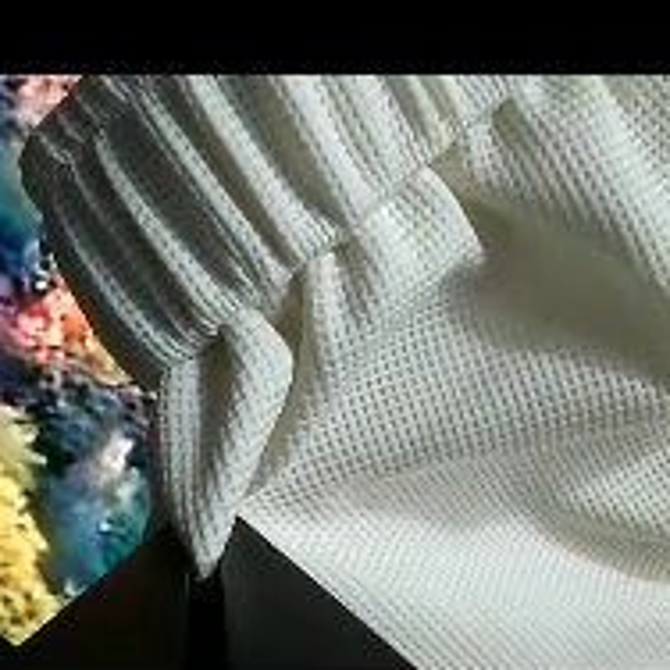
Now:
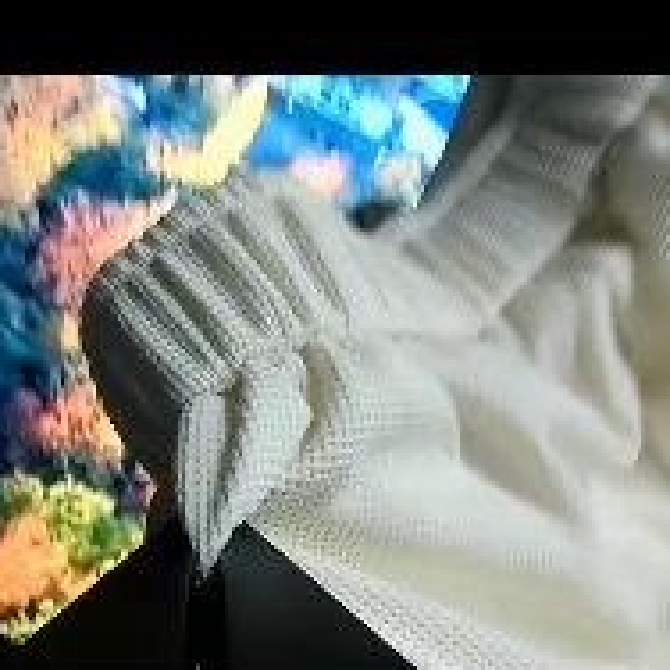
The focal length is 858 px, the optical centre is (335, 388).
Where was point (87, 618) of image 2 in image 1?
on the gripper
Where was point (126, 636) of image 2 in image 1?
on the gripper
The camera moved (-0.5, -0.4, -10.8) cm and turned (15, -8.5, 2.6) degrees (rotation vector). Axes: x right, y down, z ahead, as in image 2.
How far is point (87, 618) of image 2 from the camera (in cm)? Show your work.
In image 1: it moves with the camera, so can't triangulate
Depth: about 11.2 cm
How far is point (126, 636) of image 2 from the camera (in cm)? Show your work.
In image 1: it moves with the camera, so can't triangulate
Depth: about 10.7 cm
